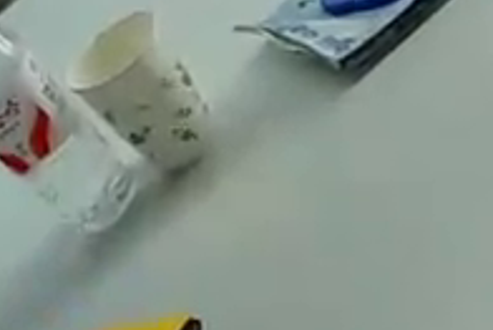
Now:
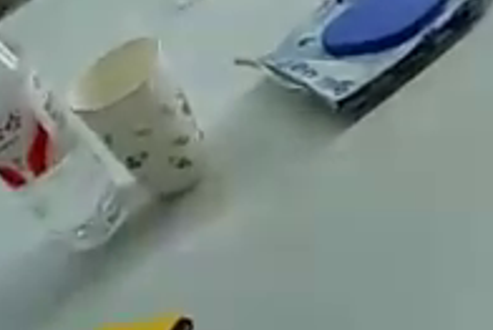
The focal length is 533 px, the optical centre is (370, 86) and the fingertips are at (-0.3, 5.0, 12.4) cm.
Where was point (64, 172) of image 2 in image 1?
[68, 154]
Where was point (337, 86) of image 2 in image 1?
[339, 45]
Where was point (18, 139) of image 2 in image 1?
[19, 125]
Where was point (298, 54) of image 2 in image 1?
[297, 16]
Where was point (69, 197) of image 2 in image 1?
[75, 179]
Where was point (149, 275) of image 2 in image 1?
[159, 254]
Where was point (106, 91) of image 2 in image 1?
[105, 68]
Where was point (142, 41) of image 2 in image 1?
[138, 16]
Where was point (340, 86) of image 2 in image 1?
[342, 45]
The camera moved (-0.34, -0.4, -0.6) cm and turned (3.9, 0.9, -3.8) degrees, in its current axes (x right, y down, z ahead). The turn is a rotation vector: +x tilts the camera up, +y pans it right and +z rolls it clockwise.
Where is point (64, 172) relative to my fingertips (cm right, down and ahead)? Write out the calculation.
In image 1: (68, 154)
Lens distortion: too large to triangulate
Estimated depth ≈ 26.3 cm
Right of the camera ≈ -17.4 cm
Down from the camera ≈ 4.9 cm
From the fingertips = (right, down, depth) − fingertips = (-17.4, 4.9, 26.3) − (-0.3, 5.0, 12.4) = (-17.1, -0.1, 13.9) cm
If I closed now, would that point be between the fingertips? no
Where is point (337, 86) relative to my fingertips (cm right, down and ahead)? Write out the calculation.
In image 1: (339, 45)
Lens distortion: small
With the camera's turn undone = (339, 45) rotated by (-3.9, -0.9, 3.8) degrees = (332, 79)
Shift in y = 79 − 86 = -7 px, too small to triangulate
Estimated depth ≈ 32.2 cm
Right of the camera = (x − centre x) × depth / focal length = (337 − 370) × 32.2 / 533 = -2.0 cm
Down from the camera = (y − centre y) × depth / focal length = (86 − 86) × 32.2 / 533 = 0.0 cm
From the fingertips = (right, down, depth) − fingertips = (-2.0, 0.0, 32.2) − (-0.3, 5.0, 12.4) = (-1.7, -5.0, 19.8) cm
If I closed now, would that point be between the fingertips? no
